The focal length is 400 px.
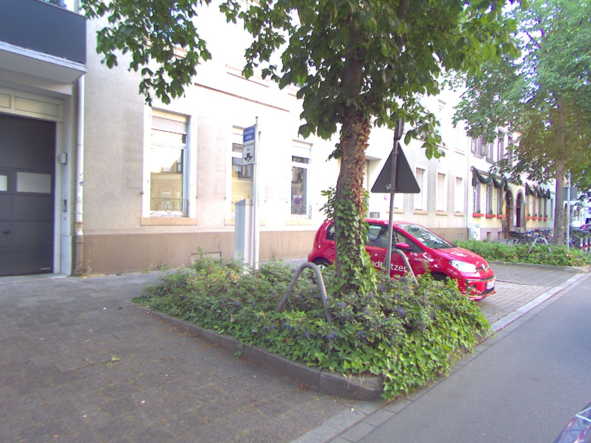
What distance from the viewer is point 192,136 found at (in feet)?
31.8

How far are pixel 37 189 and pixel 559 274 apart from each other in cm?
1340

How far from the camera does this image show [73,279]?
7239mm

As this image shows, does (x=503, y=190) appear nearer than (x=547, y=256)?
No

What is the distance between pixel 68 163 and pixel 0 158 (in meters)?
1.18

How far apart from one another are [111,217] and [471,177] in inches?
843

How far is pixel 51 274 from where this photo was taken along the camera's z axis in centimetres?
754

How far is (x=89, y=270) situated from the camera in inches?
306

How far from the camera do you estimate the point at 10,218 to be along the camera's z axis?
736 cm

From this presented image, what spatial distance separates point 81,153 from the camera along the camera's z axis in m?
7.66

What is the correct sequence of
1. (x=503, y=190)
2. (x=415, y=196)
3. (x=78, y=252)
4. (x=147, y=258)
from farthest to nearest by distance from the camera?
(x=503, y=190)
(x=415, y=196)
(x=147, y=258)
(x=78, y=252)

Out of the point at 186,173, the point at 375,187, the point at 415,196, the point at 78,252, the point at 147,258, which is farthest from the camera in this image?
the point at 415,196

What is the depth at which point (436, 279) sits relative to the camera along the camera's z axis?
599cm

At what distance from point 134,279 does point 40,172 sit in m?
2.96

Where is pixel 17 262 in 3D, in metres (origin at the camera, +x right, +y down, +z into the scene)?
(-5.46, 0.77, 7.44)

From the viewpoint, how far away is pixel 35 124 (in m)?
7.64

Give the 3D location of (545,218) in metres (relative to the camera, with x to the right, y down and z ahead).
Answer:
(23.44, -0.32, 38.97)

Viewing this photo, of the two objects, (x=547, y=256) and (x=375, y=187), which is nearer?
(x=375, y=187)

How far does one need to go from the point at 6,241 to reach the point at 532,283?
38.0 feet

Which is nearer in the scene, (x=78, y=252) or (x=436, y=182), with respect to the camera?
(x=78, y=252)

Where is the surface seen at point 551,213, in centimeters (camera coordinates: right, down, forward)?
(2474, -73, 4021)

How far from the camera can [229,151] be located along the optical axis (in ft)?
34.7

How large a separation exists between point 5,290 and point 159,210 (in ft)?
12.2
